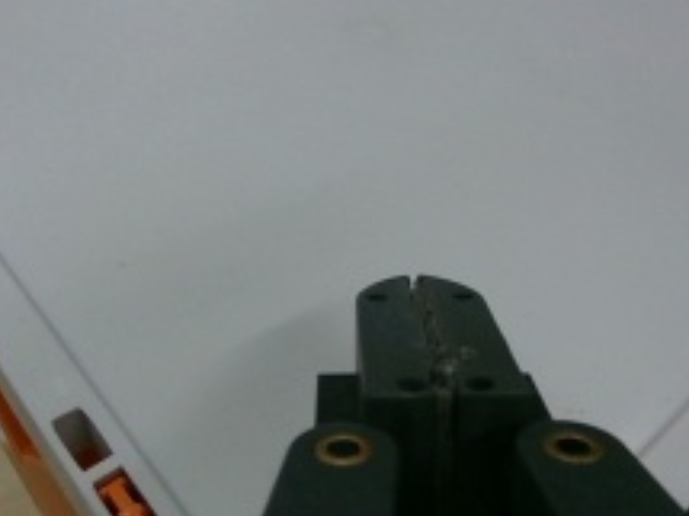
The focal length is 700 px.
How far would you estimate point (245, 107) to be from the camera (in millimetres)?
159

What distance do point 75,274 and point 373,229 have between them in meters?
0.05

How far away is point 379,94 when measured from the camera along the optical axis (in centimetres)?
16.9

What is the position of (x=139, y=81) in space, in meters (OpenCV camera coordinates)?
(-0.047, -0.040, 0.161)

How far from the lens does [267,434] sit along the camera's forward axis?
87 mm

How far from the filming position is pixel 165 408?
102 mm

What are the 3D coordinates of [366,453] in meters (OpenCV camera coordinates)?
(0.002, 0.019, 0.067)

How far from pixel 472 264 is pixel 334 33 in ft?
0.29

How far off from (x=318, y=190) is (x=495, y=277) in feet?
0.13

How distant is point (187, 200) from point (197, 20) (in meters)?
0.07

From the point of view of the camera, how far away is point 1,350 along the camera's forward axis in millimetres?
104

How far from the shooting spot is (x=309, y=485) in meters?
0.06

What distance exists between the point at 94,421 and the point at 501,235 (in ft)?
0.27

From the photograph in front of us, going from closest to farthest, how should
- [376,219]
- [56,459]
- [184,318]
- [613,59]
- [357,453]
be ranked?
[357,453] → [56,459] → [184,318] → [376,219] → [613,59]

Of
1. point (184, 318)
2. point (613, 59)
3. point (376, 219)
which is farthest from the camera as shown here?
point (613, 59)

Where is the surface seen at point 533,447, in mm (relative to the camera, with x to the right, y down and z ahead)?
(19, 19, 67)

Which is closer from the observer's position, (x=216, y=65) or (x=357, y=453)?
(x=357, y=453)

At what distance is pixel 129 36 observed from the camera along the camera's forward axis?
0.573 feet

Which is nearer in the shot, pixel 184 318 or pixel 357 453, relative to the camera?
pixel 357 453

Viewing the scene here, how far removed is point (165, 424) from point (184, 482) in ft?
0.04

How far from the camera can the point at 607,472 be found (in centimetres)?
6.3

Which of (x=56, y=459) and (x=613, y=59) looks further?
(x=613, y=59)

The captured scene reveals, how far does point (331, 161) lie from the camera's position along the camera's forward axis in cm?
14.9
